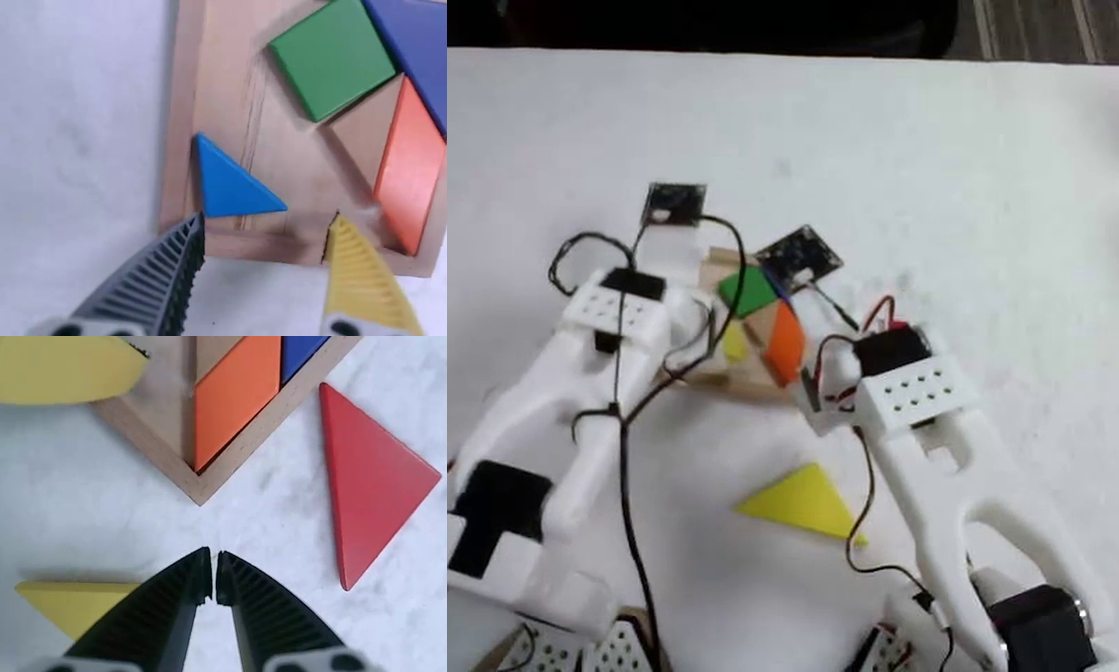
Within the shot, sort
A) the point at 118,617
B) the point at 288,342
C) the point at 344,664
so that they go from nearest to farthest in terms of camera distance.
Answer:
1. the point at 344,664
2. the point at 118,617
3. the point at 288,342

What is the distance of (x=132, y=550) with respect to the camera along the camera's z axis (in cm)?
17.0

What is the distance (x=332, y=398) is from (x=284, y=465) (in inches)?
1.40

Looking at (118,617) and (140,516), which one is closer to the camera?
(118,617)

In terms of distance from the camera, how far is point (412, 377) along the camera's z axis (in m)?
0.157

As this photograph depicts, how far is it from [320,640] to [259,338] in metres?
0.116

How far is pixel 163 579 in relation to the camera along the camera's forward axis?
115 millimetres

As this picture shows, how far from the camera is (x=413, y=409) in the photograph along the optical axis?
16.0cm

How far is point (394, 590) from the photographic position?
0.178 m

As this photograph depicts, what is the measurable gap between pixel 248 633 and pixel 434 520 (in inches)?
5.10

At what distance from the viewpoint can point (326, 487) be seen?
0.166 metres

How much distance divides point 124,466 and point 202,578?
6.9 cm

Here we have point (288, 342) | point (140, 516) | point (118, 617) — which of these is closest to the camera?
point (118, 617)

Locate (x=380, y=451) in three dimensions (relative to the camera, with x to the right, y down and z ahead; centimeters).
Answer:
(7.0, -2.4, 15.6)

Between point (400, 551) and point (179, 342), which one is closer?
point (179, 342)

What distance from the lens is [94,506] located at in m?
0.165

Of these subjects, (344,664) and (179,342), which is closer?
(344,664)

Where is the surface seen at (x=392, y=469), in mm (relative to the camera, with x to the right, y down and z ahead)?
(77, -16, 157)

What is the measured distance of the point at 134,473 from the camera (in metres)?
0.163

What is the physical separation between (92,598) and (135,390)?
0.097 m

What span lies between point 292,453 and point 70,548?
0.374 ft

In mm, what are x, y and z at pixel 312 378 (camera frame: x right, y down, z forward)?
(38, -53, 148)

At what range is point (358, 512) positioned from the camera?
0.161 metres
